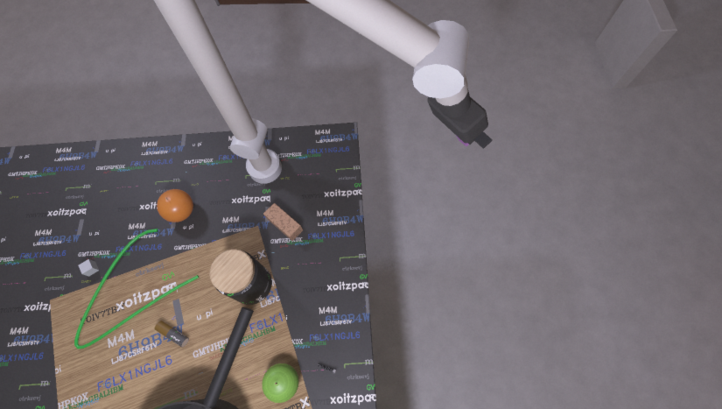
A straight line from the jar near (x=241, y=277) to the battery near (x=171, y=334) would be 0.22 m long.
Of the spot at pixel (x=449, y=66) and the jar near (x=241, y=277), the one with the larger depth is the jar near (x=241, y=277).
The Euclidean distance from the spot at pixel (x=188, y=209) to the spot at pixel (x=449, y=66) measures 0.67 m.
